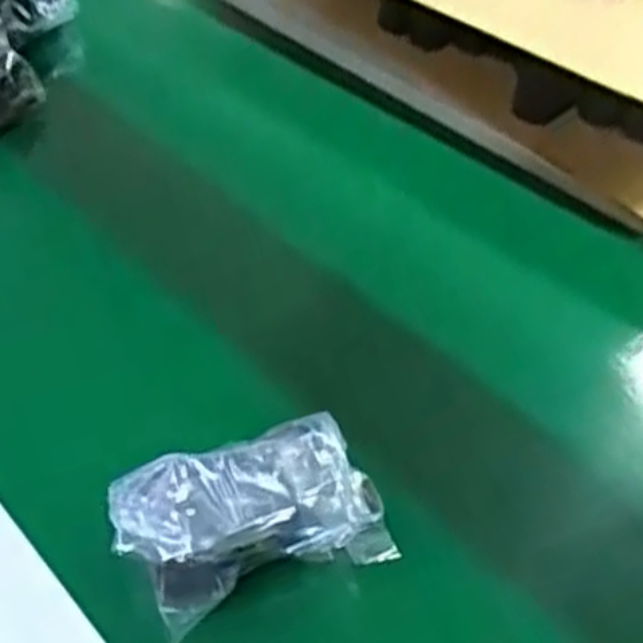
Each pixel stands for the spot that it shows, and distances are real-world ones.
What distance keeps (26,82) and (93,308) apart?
0.197 metres

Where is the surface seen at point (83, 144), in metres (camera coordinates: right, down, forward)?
(-0.178, -0.132, 0.745)

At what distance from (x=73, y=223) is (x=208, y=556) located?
42.3cm

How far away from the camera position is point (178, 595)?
43.0 centimetres

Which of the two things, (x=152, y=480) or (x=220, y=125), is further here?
(x=220, y=125)

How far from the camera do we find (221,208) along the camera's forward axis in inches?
32.50

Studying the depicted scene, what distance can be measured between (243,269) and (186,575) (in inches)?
17.25

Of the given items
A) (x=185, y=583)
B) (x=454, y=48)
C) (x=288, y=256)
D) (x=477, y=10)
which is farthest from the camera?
(x=288, y=256)

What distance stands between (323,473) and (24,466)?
51.4 centimetres

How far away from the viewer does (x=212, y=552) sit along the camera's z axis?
0.428 metres

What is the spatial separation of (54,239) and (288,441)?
0.396m

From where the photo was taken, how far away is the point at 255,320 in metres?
0.859

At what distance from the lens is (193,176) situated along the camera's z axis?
31.27 inches

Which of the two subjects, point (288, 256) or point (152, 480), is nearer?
point (152, 480)

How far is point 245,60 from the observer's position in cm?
86.9

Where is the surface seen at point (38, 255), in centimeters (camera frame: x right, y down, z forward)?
(-23.1, -5.4, 80.5)

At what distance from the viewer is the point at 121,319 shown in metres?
0.845

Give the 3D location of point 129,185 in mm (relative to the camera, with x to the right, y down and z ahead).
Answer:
(-150, -105, 778)

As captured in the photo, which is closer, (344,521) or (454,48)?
(344,521)

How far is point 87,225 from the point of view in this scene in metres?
0.784

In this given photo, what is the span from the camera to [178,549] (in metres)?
0.427

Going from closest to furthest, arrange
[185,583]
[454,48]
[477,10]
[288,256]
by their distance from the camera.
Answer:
[185,583], [477,10], [454,48], [288,256]

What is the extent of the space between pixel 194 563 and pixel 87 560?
1.732ft
